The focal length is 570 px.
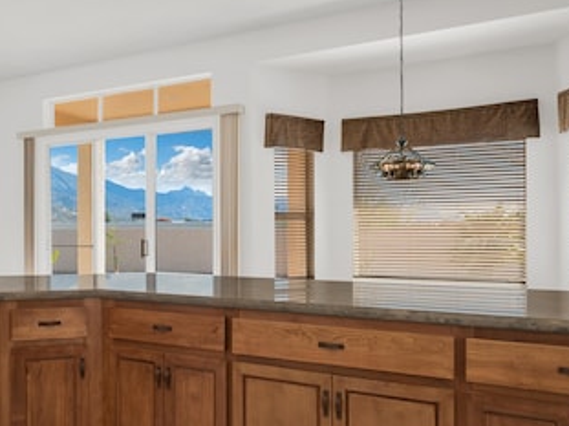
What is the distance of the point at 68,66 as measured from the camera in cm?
618

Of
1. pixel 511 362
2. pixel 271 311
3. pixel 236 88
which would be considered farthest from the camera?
pixel 236 88

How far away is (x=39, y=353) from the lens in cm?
245

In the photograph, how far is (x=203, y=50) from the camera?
5458 mm

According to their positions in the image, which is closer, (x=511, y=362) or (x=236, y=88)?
(x=511, y=362)

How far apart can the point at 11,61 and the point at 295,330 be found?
544 cm

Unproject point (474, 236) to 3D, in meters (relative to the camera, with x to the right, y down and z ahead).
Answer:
(1.71, 0.23, 5.36)

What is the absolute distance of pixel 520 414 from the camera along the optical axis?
1819 mm

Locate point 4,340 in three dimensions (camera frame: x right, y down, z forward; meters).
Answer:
(-1.25, 0.57, 2.40)

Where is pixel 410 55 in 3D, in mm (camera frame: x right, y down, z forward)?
(1095, -1385, 5202)

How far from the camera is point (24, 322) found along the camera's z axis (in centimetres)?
243

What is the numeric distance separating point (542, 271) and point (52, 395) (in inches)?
164

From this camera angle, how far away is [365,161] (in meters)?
5.73

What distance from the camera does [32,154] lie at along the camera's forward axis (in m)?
6.39

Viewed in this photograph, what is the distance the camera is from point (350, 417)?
6.72 feet

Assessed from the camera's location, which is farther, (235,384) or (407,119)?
(407,119)

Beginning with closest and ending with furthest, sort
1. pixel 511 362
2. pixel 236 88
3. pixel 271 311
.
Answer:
pixel 511 362, pixel 271 311, pixel 236 88

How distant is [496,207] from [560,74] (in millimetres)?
1205

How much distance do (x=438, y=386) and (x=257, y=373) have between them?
2.24 ft

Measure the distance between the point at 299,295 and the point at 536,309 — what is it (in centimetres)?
86

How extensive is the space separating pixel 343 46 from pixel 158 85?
2.01 m

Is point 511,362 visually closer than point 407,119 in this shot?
Yes

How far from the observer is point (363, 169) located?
5.73m
